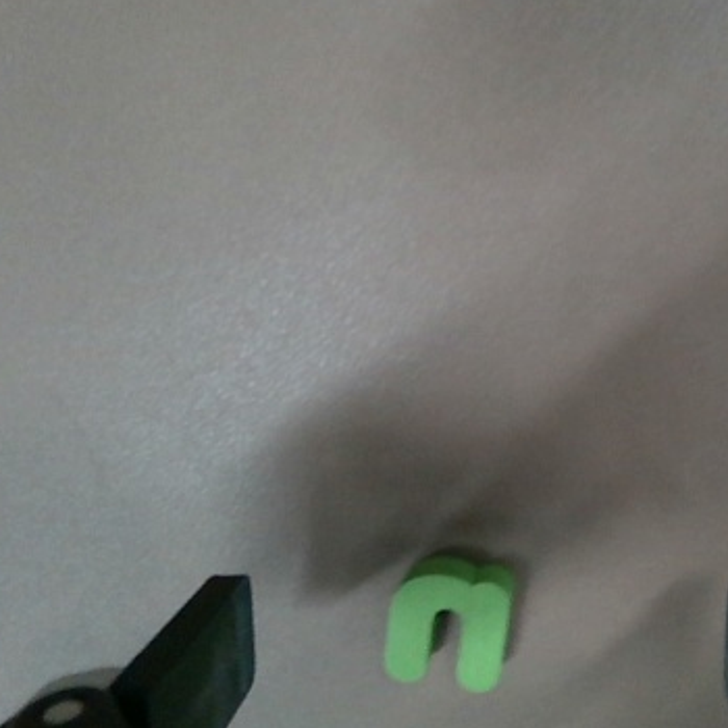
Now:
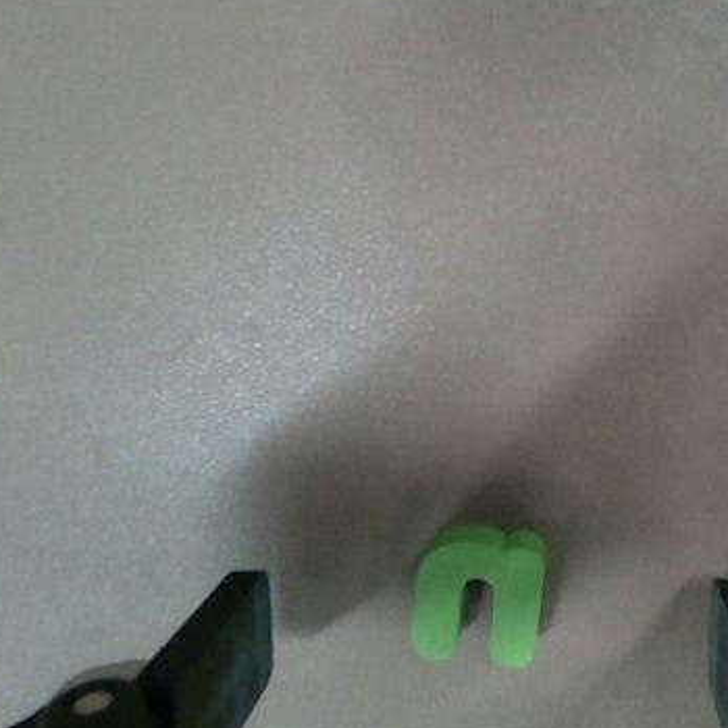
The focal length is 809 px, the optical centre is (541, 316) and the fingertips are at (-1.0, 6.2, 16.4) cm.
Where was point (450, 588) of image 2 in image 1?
[420, 617]
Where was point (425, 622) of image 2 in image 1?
[396, 647]
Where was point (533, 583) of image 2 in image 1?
[499, 616]
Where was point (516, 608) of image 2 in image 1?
[483, 637]
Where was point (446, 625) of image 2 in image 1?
[416, 650]
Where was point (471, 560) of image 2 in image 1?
[441, 592]
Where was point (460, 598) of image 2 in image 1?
[430, 626]
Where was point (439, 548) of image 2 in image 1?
[414, 578]
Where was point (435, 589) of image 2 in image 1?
[407, 617]
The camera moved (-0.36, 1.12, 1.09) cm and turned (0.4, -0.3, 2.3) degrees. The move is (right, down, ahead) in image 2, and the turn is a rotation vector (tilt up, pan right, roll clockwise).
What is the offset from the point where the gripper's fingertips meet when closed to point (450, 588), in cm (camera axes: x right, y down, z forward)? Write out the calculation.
Same point in image 1: (420, 617)
Lens distortion: small
With the camera's turn undone = (420, 617) rotated by (-0.4, 0.3, -2.3) degrees = (436, 628)
Parallax in y = 628 − 588 = 40 px
Pixels from centre = 628 − 316 = 312 px
Depth = (focal length × move down − pixels from centre × move ahead) ÷ parallax = (809 × 1.12 − 312 × 1.09) ÷ 40 = (906.08 − 340.08) ÷ 40 = 566 ÷ 40 = 14.2 cm
Right of the camera = (x − centre x) × depth ÷ focal length = (450 − 541) × 14.2 ÷ 809 = -1.6 cm
Down from the camera = (y − centre y) × depth ÷ focal length = (588 − 316) × 14.2 ÷ 809 = 4.8 cm
From the fingertips = (right, down, depth) − fingertips = (-1.6, 4.8, 14.2) − (-1.0, 6.2, 16.4) = (-0.6, -1.4, -2.2) cm
Between the fingers? maybe
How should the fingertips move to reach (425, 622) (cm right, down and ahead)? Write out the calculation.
Same point in image 1: (396, 647)
Lens distortion: small
With the camera's turn undone = (396, 647) rotated by (-0.4, 0.3, -2.3) degrees = (413, 659)
Parallax in y = 659 − 622 = 37 px
Pixels from centre = 659 − 316 = 343 px
Depth = (focal length × move down − pixels from centre × move ahead) ÷ parallax = (809 × 1.12 − 343 × 1.09) ÷ 37 = (906.08 − 373.87) ÷ 37 = 532.21 ÷ 37 = 14.4 cm
Right of the camera = (x − centre x) × depth ÷ focal length = (425 − 541) × 14.4 ÷ 809 = -2.1 cm
Down from the camera = (y − centre y) × depth ÷ focal length = (622 − 316) × 14.4 ÷ 809 = 5.4 cm
From the fingertips = (right, down, depth) − fingertips = (-2.1, 5.4, 14.4) − (-1.0, 6.2, 16.4) = (-1.1, -0.8, -2.0) cm
Between the fingers? yes
